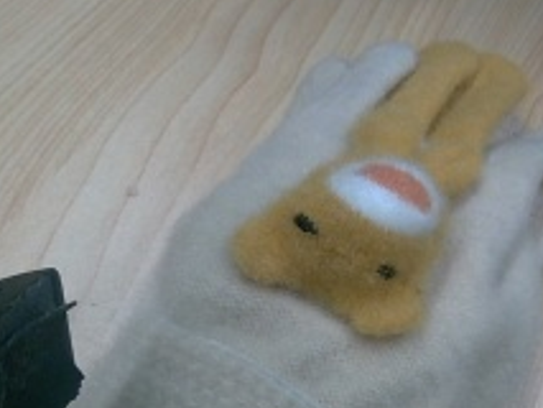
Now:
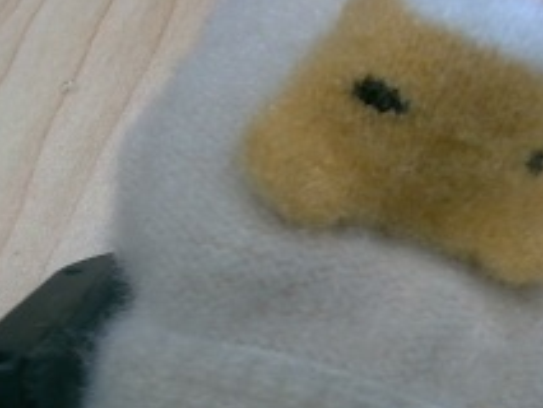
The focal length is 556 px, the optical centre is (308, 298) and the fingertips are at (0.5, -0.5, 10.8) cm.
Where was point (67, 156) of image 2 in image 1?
[131, 238]
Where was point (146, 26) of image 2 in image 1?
[186, 153]
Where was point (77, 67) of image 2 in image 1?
[137, 178]
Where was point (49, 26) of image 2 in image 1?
[117, 148]
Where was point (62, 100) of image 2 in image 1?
[126, 201]
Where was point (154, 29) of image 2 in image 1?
[192, 155]
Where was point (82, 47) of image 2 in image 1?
[141, 164]
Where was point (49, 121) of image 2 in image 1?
[118, 214]
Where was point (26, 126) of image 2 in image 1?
[101, 216]
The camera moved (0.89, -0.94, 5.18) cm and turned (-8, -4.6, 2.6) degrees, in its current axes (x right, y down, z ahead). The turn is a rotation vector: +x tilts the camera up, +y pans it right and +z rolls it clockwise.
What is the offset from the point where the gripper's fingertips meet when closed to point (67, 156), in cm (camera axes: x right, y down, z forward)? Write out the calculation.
Match in image 1: (131, 238)
Lens distortion: small
With the camera's turn undone = (131, 238) rotated by (8, 4.6, -2.6) degrees = (171, 167)
Disparity in x = 171 − 67 = 104 px
Pixels from centre = 171 − 308 = -137 px
Depth = (focal length × move right − pixels from centre × move ahead) / disparity = (556 × 0.89 − (-137) × 5.18) / 104 = (494.84 − (-709.66)) / 104 = 1204.5 / 104 = 11.6 cm
Right of the camera = (x − centre x) × depth / focal length = (67 − 308) × 11.6 / 556 = -5.0 cm
Down from the camera = (y − centre y) × depth / focal length = (156 − 298) × 11.6 / 556 = -3.0 cm
Offset = (right, down, depth) − fingertips = (-5.0, -3.0, 11.6) − (0.5, -0.5, 10.8) = (-5.5, -2.5, 0.8) cm
Between the fingers? no
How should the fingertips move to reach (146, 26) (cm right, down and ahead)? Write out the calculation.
Match in image 1: (186, 153)
Lens distortion: small
With the camera's turn undone = (186, 153) rotated by (8, 4.6, -2.6) degrees = (219, 74)
Disparity in x = 219 − 146 = 73 px
Pixels from centre = 219 − 308 = -89 px
Depth = (focal length × move right − pixels from centre × move ahead) / disparity = (556 × 0.89 − (-89) × 5.18) / 73 = (494.84 − (-461.02)) / 73 = 955.86 / 73 = 13.1 cm
Right of the camera = (x − centre x) × depth / focal length = (146 − 308) × 13.1 / 556 = -3.8 cm
Down from the camera = (y − centre y) × depth / focal length = (26 − 298) × 13.1 / 556 = -6.4 cm
Offset = (right, down, depth) − fingertips = (-3.8, -6.4, 13.1) − (0.5, -0.5, 10.8) = (-4.3, -5.9, 2.3) cm
Between the fingers? no
